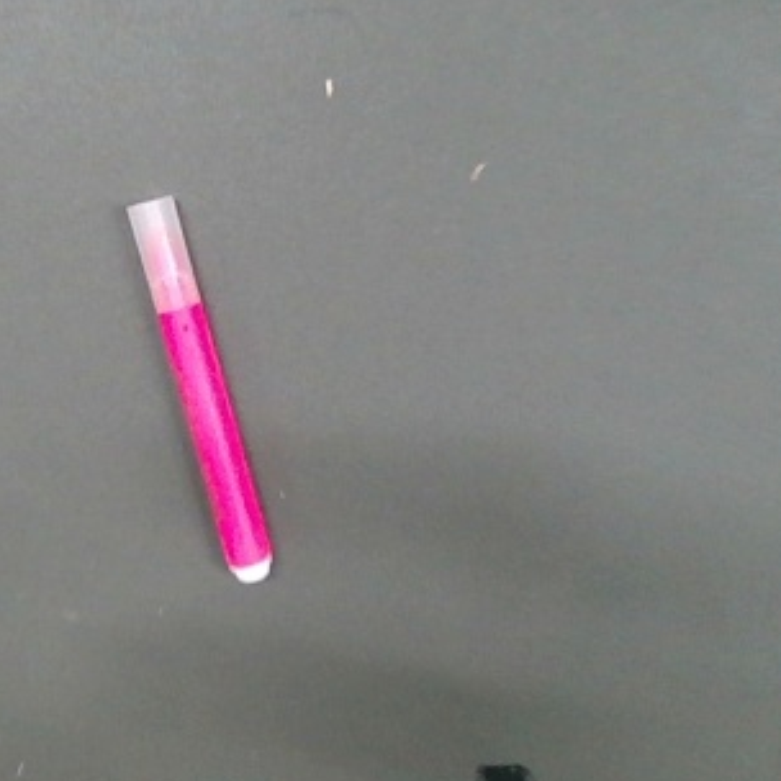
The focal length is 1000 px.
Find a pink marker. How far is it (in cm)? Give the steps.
Pixel: (155, 222)
Endpoints: (149, 201), (256, 579)
Size in pixels = sqrt((256 - 149)^2 + (579 - 201)^2) = 393 px
Real size ≈ 13.3 cm
Distance from the camera = focal length * real size / size in pixels = 1000 * 13.3 / 393 = 33.8 cm
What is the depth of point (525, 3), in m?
0.31
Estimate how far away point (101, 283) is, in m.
0.33
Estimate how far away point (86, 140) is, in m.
0.32
